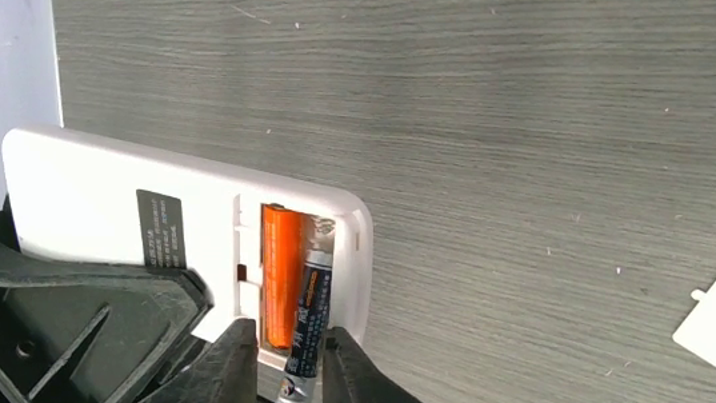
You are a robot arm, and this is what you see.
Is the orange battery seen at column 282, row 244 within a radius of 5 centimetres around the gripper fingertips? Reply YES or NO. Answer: YES
